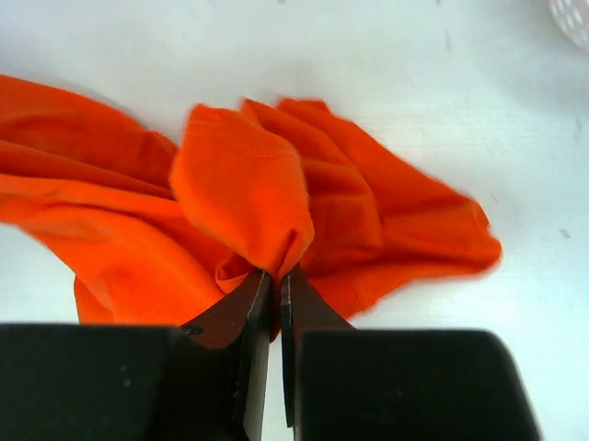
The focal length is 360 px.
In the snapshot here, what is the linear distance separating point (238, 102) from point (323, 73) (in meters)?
0.071

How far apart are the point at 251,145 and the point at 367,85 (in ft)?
0.501

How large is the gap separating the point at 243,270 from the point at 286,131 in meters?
0.134

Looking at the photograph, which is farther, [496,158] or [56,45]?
[56,45]

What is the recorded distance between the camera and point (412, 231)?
9.96 inches

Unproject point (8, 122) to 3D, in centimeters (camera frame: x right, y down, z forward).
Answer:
(-23.4, -8.5, 29.2)

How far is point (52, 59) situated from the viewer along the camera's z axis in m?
0.325

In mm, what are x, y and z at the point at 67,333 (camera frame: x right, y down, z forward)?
(-22, 10, 34)

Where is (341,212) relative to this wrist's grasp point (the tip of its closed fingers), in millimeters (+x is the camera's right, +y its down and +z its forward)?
(39, -26, 100)

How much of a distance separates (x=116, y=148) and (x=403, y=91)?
0.767 ft

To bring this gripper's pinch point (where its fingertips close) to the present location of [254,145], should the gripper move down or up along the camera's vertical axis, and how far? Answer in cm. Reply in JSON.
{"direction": "up", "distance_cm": 4.9}

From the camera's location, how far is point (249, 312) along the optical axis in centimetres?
9.0

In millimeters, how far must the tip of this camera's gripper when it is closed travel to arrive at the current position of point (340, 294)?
117

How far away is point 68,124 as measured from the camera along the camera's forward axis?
301mm

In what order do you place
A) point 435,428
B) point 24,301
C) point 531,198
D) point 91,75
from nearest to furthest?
point 435,428 → point 531,198 → point 91,75 → point 24,301

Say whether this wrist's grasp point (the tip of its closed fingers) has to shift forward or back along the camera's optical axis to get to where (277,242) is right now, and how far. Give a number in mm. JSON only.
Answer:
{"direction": "back", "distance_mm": 21}

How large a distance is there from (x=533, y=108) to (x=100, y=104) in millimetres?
335

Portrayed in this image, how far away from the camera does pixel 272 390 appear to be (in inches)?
12.68

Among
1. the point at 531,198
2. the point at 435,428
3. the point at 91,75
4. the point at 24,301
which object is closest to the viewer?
the point at 435,428

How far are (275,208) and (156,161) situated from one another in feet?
0.655

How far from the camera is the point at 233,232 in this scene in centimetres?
13.1

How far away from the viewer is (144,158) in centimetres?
29.9

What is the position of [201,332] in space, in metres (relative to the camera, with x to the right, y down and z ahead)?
(-0.019, 0.022, 0.075)

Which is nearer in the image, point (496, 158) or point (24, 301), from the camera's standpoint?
point (496, 158)

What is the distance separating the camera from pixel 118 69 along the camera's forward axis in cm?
31.0

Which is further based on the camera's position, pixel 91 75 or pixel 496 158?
pixel 91 75

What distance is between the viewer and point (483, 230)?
24.7cm
